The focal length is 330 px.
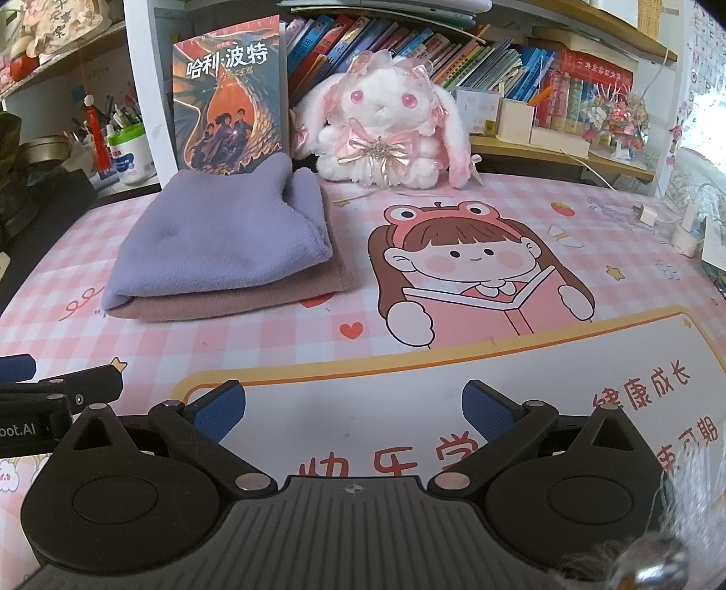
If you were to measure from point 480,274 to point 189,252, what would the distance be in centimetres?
23.8

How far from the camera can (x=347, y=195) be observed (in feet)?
1.280

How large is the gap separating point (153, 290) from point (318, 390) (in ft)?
0.453

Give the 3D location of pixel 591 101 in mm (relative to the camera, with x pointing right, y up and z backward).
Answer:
(434, 363, -413)

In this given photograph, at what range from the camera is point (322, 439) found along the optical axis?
0.574ft

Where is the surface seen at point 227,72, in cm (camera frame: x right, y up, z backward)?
(-15.4, 28.7, -33.1)

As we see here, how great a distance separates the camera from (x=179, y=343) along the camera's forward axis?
0.230m

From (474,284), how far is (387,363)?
11.1cm

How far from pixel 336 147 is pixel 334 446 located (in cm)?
34.1

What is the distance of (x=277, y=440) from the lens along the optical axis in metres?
0.174

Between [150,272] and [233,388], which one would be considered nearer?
[233,388]

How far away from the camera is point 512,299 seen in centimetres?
25.6

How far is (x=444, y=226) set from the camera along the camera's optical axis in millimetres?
339

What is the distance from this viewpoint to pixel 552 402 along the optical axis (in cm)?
18.5

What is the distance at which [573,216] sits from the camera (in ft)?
1.214

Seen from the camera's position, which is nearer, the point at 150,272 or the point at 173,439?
the point at 173,439

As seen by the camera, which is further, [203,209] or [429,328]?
[203,209]

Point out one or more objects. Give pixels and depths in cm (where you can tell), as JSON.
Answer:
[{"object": "book", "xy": [232, 95], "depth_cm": 34.6}, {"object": "pink checked desk mat", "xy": [454, 336], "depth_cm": 23.0}, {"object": "plug", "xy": [645, 213]}, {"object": "folded dusty-pink cloth", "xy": [236, 300], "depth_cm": 23.8}, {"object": "folded lilac cloth", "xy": [218, 236], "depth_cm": 24.6}]
